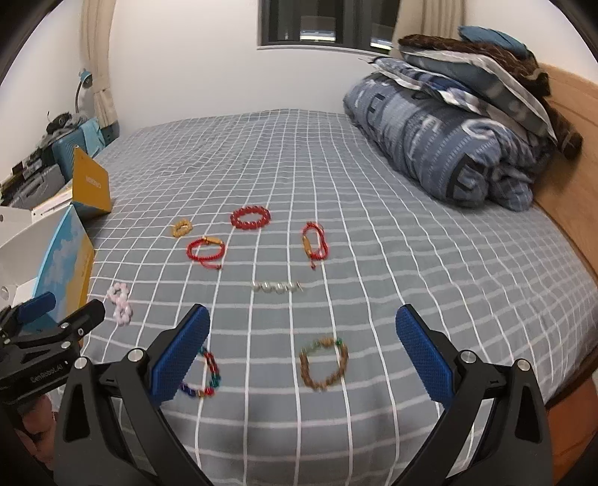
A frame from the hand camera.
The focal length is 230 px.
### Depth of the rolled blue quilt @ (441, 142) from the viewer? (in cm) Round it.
Estimated at 42 cm.

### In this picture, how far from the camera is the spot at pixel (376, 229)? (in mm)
Approximately 391 mm.

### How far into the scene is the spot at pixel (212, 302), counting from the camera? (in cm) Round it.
Depth: 27 cm.

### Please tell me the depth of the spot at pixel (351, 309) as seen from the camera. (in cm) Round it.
The depth is 27 cm.

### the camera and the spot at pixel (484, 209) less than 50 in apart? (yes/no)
Yes.

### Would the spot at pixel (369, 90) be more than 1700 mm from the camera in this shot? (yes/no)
No.

